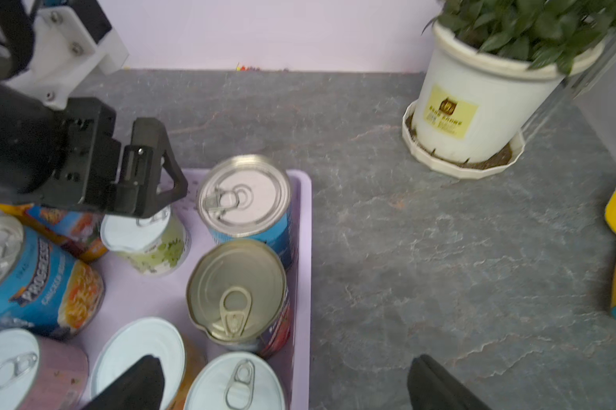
**How far is the lilac basket at <138, 294> beyond where the jaws currently end, along the gripper axis?**
7.0 inches

**Where is the lilac basket at <138, 294> left-right relative to the gripper fingers, and how far?**
Left by 6.7 inches

